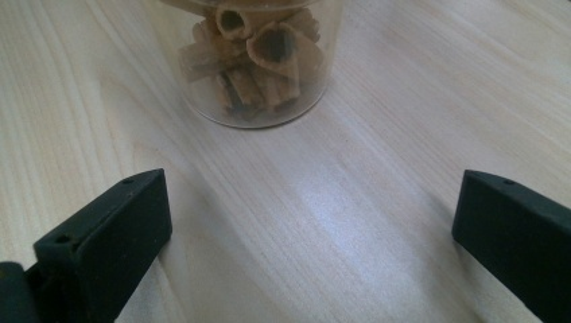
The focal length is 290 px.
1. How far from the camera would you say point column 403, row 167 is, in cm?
10.7 centimeters
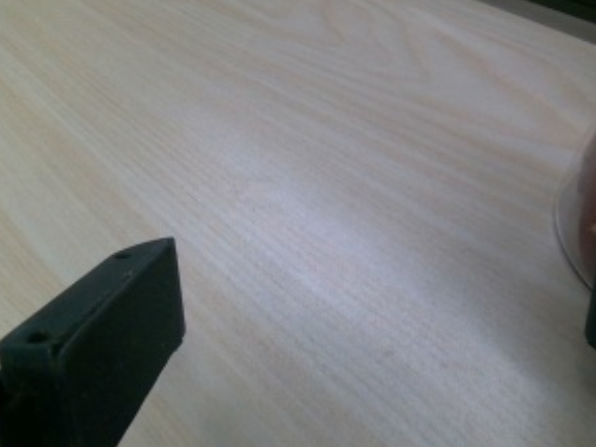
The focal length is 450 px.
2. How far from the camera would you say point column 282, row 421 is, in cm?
10.4 centimeters
